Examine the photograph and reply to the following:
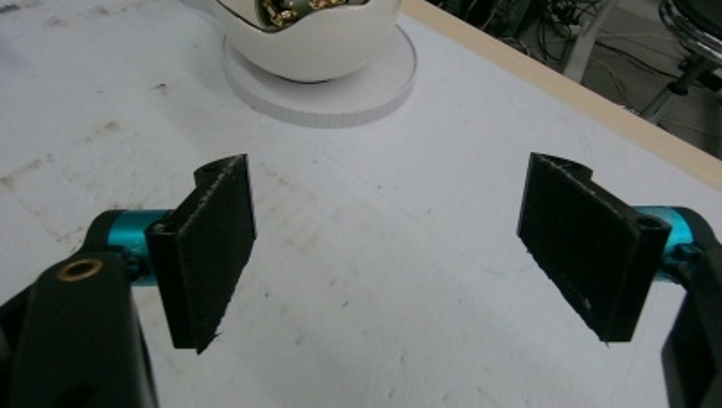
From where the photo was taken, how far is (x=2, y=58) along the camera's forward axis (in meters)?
0.295

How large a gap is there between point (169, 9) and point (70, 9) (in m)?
0.082

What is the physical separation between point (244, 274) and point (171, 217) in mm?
150

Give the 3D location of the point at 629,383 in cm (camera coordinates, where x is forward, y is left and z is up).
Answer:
(22.2, -15.2, -10.2)

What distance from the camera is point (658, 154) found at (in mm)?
338

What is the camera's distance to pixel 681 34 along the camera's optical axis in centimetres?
84.0

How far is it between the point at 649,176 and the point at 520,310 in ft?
0.610

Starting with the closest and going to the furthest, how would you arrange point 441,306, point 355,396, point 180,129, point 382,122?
point 355,396, point 441,306, point 180,129, point 382,122

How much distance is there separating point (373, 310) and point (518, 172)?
6.37 inches

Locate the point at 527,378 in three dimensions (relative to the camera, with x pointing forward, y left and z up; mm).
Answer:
(215, -91, -96)

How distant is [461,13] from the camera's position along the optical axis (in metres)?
1.492

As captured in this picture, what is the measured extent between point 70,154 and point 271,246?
150 millimetres

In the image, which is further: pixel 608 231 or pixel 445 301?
pixel 445 301

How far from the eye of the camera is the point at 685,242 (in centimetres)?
8.1

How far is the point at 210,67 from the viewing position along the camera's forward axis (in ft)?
1.043

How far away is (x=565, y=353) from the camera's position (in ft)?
0.741

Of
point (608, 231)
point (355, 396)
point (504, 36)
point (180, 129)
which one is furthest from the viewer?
point (504, 36)

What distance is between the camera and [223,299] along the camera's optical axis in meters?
0.089

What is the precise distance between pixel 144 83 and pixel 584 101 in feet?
1.343

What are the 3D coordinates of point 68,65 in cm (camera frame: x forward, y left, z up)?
(29.9, 22.9, 10.9)

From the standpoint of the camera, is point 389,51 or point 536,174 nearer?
point 536,174

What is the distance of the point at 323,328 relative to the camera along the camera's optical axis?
21.2cm

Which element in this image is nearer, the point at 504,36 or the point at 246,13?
the point at 246,13
